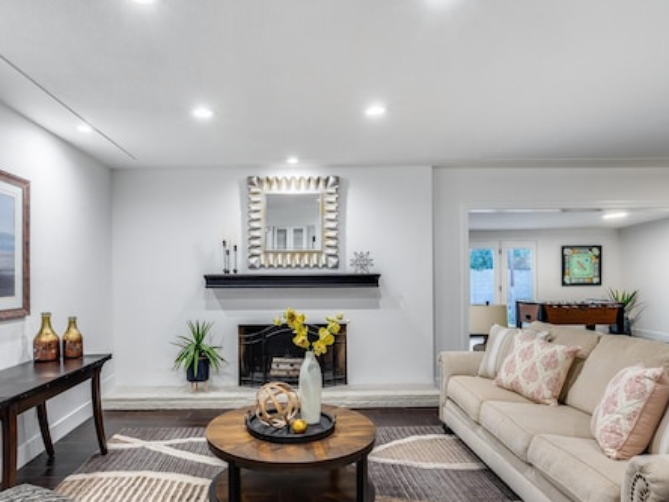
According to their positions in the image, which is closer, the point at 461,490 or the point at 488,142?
the point at 461,490

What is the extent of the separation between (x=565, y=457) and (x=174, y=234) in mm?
3983

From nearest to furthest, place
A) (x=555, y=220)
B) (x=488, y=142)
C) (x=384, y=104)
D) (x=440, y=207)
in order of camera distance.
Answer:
(x=384, y=104), (x=488, y=142), (x=440, y=207), (x=555, y=220)

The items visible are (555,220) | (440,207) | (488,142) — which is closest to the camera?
(488,142)

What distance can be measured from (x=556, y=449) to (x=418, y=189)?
10.5 ft

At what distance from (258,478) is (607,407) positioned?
189cm

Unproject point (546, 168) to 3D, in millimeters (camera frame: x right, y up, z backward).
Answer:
(2305, 893, -5076)

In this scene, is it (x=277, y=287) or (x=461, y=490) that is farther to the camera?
(x=277, y=287)

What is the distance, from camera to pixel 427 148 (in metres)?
4.25

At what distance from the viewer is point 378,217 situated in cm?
482

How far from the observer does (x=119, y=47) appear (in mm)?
2229

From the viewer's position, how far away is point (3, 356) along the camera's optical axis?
2.64 m

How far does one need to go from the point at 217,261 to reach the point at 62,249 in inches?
60.5

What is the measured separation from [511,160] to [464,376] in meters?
2.44

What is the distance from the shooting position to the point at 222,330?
15.0ft

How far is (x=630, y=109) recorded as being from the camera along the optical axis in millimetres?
3433

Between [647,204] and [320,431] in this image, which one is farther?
[647,204]

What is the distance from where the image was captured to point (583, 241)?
10.0 metres

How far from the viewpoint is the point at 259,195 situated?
469cm

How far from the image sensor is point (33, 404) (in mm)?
2173

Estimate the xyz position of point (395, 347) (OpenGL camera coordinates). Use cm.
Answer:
(64, -106, -471)

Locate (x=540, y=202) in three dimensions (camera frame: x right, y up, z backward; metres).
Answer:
(2.24, 0.51, -5.04)

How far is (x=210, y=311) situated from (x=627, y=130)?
13.7 feet
